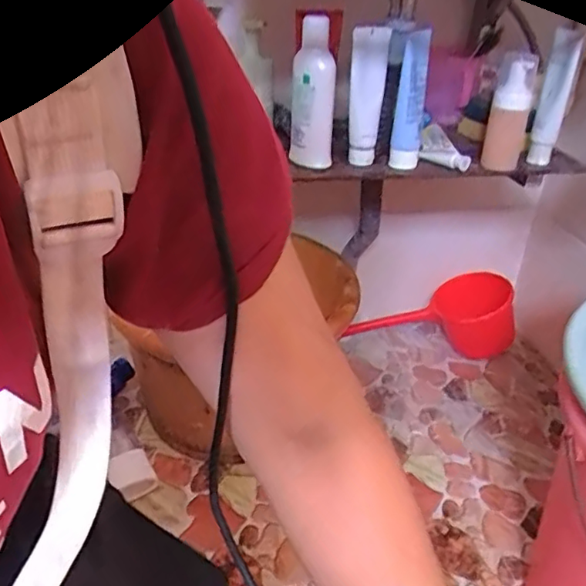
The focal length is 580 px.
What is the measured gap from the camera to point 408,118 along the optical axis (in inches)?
28.57

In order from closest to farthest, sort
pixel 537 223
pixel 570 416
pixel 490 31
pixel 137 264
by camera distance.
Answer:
pixel 137 264 → pixel 570 416 → pixel 490 31 → pixel 537 223

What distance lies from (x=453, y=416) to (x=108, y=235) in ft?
3.027

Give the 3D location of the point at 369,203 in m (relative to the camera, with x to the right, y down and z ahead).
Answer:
(0.124, -0.145, 0.943)

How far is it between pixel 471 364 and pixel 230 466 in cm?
51.4

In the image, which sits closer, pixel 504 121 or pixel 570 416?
pixel 570 416

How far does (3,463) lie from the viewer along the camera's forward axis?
22.9cm

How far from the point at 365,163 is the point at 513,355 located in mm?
590

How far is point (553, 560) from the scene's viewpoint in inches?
24.71

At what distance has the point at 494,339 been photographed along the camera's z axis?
3.713 ft

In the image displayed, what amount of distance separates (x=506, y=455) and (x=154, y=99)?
2.962 ft

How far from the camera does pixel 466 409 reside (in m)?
1.038

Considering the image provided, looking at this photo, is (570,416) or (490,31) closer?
(570,416)

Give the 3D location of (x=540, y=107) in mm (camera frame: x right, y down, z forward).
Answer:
(323, -242, 761)

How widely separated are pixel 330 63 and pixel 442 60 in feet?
1.183

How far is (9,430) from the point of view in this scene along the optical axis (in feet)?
0.735

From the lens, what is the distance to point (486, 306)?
108.4 centimetres

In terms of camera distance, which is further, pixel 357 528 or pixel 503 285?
pixel 503 285

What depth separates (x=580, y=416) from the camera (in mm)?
516

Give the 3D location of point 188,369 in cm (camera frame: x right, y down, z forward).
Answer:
(-5.4, 3.9, 29.9)

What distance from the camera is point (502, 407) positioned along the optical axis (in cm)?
103.4

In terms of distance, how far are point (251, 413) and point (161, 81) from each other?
18.0 cm

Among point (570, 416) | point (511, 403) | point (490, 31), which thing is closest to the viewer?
point (570, 416)
